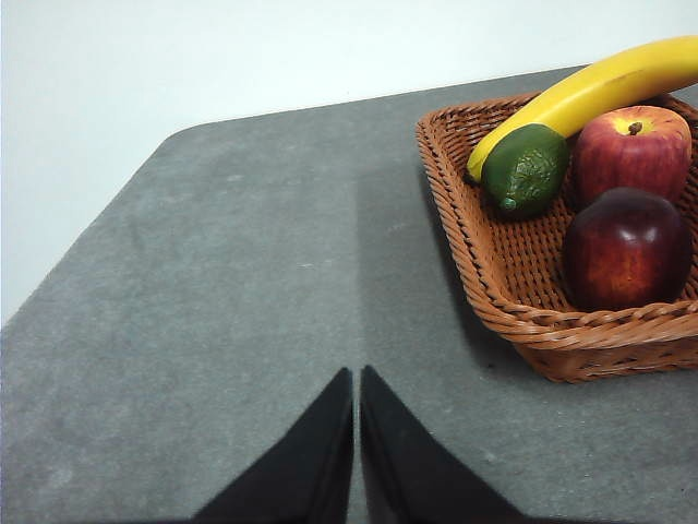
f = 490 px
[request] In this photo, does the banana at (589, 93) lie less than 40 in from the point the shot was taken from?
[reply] yes
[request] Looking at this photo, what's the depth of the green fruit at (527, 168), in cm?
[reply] I'd say 33.4 cm.
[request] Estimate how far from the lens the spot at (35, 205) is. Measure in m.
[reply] Approximately 0.770 m.
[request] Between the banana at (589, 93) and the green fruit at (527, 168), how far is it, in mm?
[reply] Looks like 102 mm.
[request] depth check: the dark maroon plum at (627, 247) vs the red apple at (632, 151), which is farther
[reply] The red apple is further.
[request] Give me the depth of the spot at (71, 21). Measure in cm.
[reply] 63.7 cm, roughly.
